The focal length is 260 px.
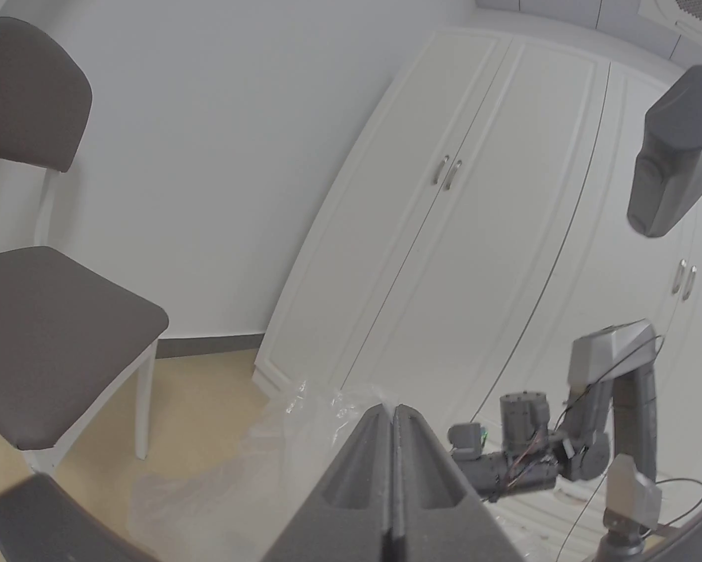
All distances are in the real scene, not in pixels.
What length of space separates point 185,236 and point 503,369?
106.3 cm

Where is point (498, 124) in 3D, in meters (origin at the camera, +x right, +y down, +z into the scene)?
(0.461, -0.511, 0.655)

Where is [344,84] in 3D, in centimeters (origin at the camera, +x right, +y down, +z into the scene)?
(-5.4, -84.8, 94.7)

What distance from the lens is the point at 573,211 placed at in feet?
1.738

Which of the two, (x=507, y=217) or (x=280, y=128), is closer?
(x=507, y=217)

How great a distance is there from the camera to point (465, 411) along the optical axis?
2.059ft

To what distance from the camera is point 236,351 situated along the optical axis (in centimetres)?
121.3

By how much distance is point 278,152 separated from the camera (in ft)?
3.010

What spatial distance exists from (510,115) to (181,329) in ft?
4.649

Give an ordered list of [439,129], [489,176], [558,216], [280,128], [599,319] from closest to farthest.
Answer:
[599,319] < [558,216] < [489,176] < [439,129] < [280,128]

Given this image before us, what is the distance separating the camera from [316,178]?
1130mm

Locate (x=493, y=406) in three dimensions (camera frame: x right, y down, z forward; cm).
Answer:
(37.9, 35.0, 58.9)

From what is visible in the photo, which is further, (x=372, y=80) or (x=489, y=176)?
(x=372, y=80)

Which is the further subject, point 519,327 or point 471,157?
point 471,157

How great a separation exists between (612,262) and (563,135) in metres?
0.416

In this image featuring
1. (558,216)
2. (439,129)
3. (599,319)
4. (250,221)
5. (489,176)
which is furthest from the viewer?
(250,221)

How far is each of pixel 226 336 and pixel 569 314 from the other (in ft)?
4.279

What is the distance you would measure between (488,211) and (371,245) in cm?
37.9

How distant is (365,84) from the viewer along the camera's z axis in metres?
1.023

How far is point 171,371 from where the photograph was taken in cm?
86.1

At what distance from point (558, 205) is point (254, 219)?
1056mm

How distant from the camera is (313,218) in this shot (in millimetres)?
1229

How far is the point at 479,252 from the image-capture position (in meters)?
0.659
